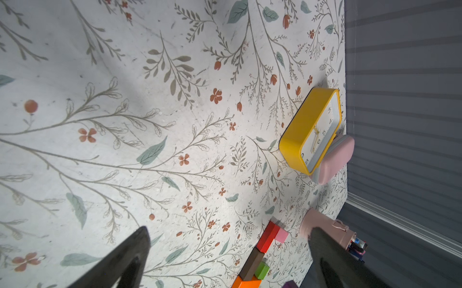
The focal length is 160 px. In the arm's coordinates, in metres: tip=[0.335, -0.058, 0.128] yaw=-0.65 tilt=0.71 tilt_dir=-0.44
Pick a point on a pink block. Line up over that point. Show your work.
Pink block: pixel (281, 236)
Where the gripper would land: (164, 166)
Gap right in the image ≈ 0.229 m
Gap up in the image ≈ -0.235 m
Image right, in the arm's axes = (cos(yaw), sin(yaw)) = (cos(-0.65), sin(-0.65)) = (0.796, -0.605)
Image up, in the arm's axes = (-sin(yaw), cos(yaw)) = (0.605, 0.796)
Move = gap right × image right + gap up × image up = 0.229 × (0.796, -0.605) + (-0.235) × (0.605, 0.796) = (0.040, -0.326) m
Goal = tip + move = (0.335, -0.058) + (0.040, -0.326) = (0.375, -0.384) m
Distance to move = √(0.040² + (-0.326)²) = 0.328 m
Lined up before moving (within 0.02 m)? 0.328 ≥ 0.02, so no
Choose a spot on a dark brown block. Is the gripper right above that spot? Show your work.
Dark brown block: pixel (257, 255)
Where the gripper would land: (164, 166)
Gap right in the image ≈ 0.150 m
Gap up in the image ≈ -0.232 m
Image right, in the arm's axes = (cos(yaw), sin(yaw)) = (cos(-0.65), sin(-0.65)) = (0.796, -0.605)
Image up, in the arm's axes = (-sin(yaw), cos(yaw)) = (0.605, 0.796)
Move = gap right × image right + gap up × image up = 0.150 × (0.796, -0.605) + (-0.232) × (0.605, 0.796) = (-0.021, -0.275) m
Goal = tip + move = (0.335, -0.058) + (-0.021, -0.275) = (0.314, -0.333) m
Distance to move = √((-0.021)² + (-0.275)²) = 0.276 m
Lined up (within 0.02 m)? 0.276 ≥ 0.02, so no
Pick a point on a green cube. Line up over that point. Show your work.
Green cube: pixel (263, 268)
Where the gripper would land: (164, 166)
Gap right in the image ≈ 0.176 m
Gap up in the image ≈ -0.291 m
Image right, in the arm's axes = (cos(yaw), sin(yaw)) = (cos(-0.65), sin(-0.65)) = (0.796, -0.605)
Image up, in the arm's axes = (-sin(yaw), cos(yaw)) = (0.605, 0.796)
Move = gap right × image right + gap up × image up = 0.176 × (0.796, -0.605) + (-0.291) × (0.605, 0.796) = (-0.036, -0.338) m
Goal = tip + move = (0.335, -0.058) + (-0.036, -0.338) = (0.299, -0.396) m
Distance to move = √((-0.036)² + (-0.338)²) = 0.340 m
Lined up before moving (within 0.02 m)? 0.340 ≥ 0.02, so no
